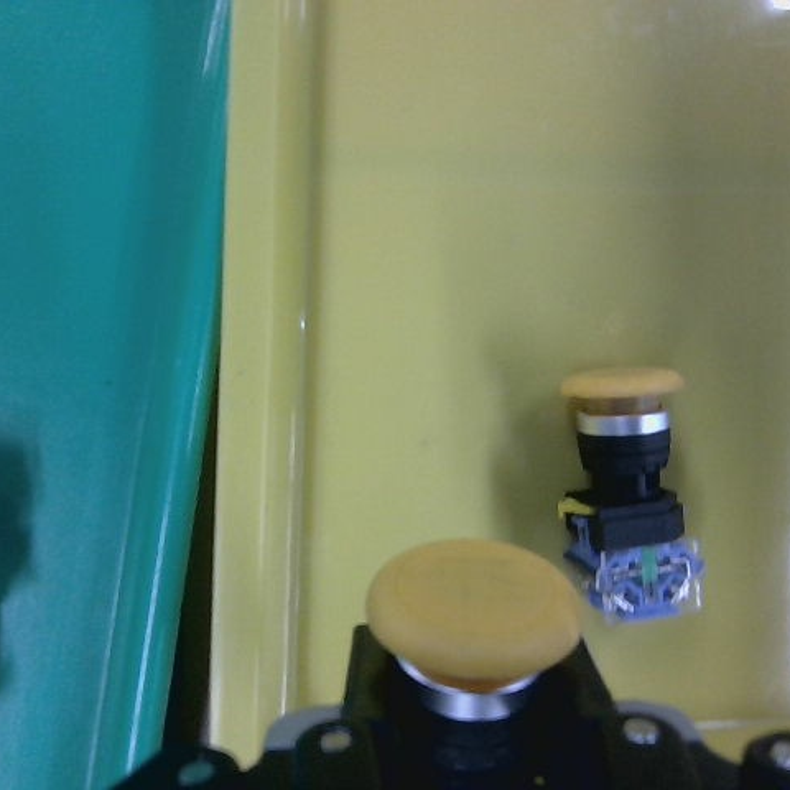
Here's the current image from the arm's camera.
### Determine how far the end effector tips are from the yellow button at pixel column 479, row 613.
2.3 cm

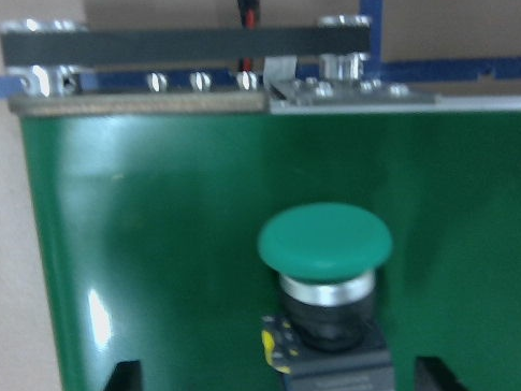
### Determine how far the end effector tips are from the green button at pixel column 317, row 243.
4.5 cm

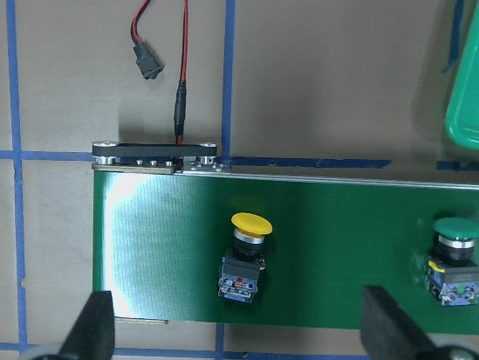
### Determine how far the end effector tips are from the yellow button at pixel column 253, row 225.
22.0 cm

